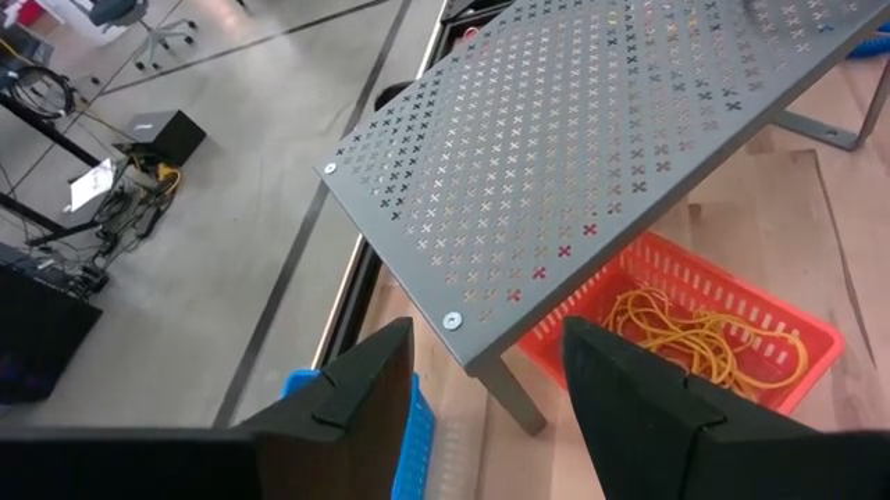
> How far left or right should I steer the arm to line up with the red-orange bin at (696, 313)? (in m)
Right by 0.147 m.
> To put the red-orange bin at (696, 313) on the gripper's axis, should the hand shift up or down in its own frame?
Down.
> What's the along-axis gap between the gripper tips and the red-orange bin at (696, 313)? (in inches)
6.3 in.
